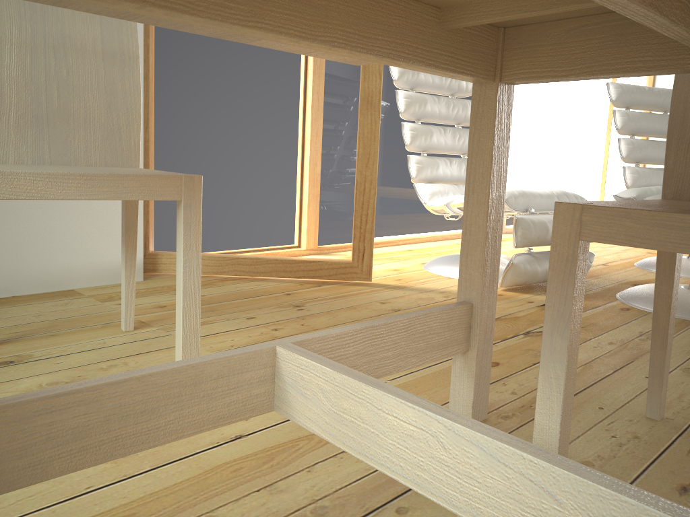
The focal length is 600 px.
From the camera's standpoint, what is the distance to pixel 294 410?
30.5 inches

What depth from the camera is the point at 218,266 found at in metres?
2.31

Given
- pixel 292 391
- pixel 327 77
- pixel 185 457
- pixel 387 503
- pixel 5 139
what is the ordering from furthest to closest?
pixel 327 77
pixel 5 139
pixel 185 457
pixel 387 503
pixel 292 391

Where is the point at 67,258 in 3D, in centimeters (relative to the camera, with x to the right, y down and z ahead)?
(-94, 6, 202)

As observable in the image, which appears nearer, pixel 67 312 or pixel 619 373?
pixel 619 373

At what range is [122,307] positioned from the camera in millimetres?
1596

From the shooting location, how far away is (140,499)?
83 cm

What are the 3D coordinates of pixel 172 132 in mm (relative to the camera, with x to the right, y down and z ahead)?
(-653, -407, 2257)

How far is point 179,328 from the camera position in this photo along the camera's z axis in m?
1.23

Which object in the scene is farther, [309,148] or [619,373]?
[309,148]

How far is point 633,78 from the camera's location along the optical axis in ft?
19.1

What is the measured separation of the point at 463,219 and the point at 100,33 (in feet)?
3.23

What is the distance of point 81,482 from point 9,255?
1.26 metres

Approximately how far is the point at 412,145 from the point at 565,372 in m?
2.02

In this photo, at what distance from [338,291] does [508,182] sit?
251 cm

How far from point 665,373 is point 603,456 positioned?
0.26m

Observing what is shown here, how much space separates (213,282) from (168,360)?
88cm

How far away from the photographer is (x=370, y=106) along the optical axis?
7.35 ft

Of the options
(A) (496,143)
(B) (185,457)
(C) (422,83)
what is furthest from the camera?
(C) (422,83)

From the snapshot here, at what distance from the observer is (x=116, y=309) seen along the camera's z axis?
1.81 meters

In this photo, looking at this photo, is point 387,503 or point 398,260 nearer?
point 387,503

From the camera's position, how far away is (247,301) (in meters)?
1.98

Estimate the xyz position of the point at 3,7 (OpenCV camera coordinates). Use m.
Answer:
(-0.76, -0.52, 1.33)
